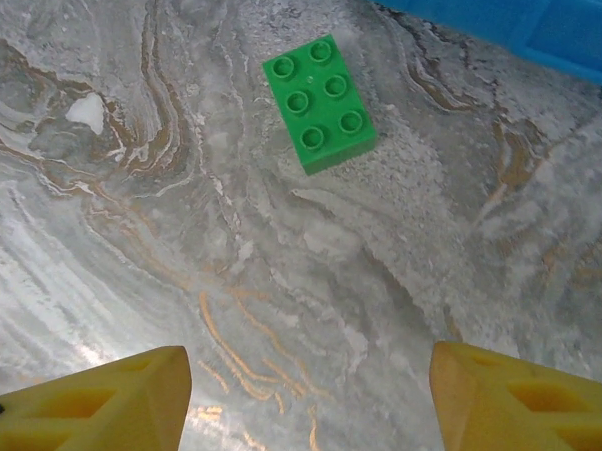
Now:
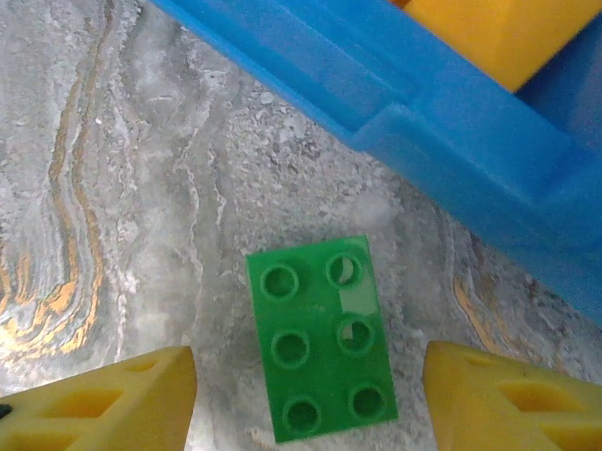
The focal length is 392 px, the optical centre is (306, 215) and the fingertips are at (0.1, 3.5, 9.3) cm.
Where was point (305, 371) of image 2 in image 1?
[309, 113]
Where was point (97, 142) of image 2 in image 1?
[165, 44]
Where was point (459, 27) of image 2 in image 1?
out of view
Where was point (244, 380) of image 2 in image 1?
[282, 161]
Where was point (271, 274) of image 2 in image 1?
[276, 63]
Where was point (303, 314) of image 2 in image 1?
[301, 83]
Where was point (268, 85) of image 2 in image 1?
out of view
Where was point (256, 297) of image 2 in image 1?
[271, 79]
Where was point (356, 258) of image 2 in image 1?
[327, 43]
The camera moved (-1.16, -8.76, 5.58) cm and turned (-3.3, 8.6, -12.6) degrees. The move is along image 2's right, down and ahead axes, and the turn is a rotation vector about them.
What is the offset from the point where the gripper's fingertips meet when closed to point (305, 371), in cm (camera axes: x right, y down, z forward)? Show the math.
Match in image 1: (309, 113)
Lens distortion: small
With the camera's turn undone = (309, 113) rotated by (3.3, -8.6, 12.6) degrees = (275, 85)
Parallax in y = 85 - 371 = -286 px
Pixels from centre = 85 - 215 = -130 px
Depth = (focal length * move down - pixels from centre * move ahead) / parallax = (392 * (-8.76) - (-130) * 5.58) / (-286) = (-3433.92 - (-725.4)) / (-286) = -2708.52 / (-286) = 9.5 cm
Right of the camera = (x - centre x) * depth / focal length = (305 - 306) * 9.5 / 392 = 0.0 cm
Down from the camera = (y - centre y) * depth / focal length = (371 - 215) * 9.5 / 392 = 3.8 cm
From the fingertips = (right, down, depth) - fingertips = (0.0, 3.8, 9.5) - (0.1, 3.5, 9.3) = (-0.1, 0.3, 0.2) cm
If I closed now, would that point be between the fingertips? yes
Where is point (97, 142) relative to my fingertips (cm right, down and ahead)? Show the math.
Match in image 1: (165, 44)
Lens distortion: small
With the camera's turn undone = (165, 44) rotated by (3.3, -8.6, 12.6) degrees = (138, -32)
Parallax in y = -32 - 142 = -174 px
Pixels from centre = -32 - 215 = -247 px
Depth = (focal length * move down - pixels from centre * move ahead) / parallax = (392 * (-8.76) - (-247) * 5.58) / (-174) = (-3433.92 - (-1378.26)) / (-174) = -2055.66 / (-174) = 11.8 cm
Right of the camera = (x - centre x) * depth / focal length = (97 - 306) * 11.8 / 392 = -6.3 cm
Down from the camera = (y - centre y) * depth / focal length = (142 - 215) * 11.8 / 392 = -2.2 cm
From the fingertips = (right, down, depth) - fingertips = (-6.3, -2.2, 11.8) - (0.1, 3.5, 9.3) = (-6.4, -5.7, 2.5) cm
If I closed now, would that point be between the fingertips? no
